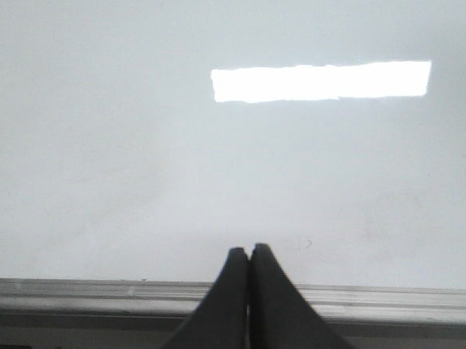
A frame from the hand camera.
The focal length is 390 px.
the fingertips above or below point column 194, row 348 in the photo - Above.
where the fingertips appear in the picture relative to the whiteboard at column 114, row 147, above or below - Below.
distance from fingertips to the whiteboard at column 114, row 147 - 187 millimeters.
